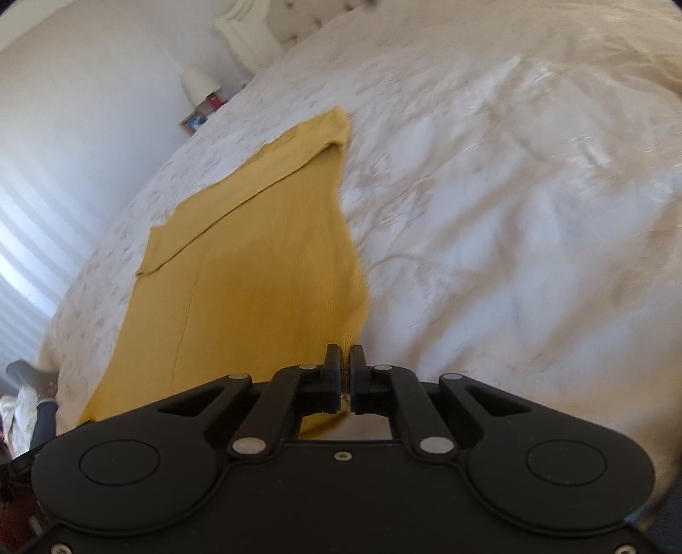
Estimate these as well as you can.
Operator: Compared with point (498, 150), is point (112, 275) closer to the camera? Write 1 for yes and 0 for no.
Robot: 0
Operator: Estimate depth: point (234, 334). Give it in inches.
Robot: 9.1
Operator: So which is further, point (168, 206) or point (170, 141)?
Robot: point (170, 141)
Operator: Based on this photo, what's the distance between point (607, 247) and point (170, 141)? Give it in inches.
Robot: 75.9
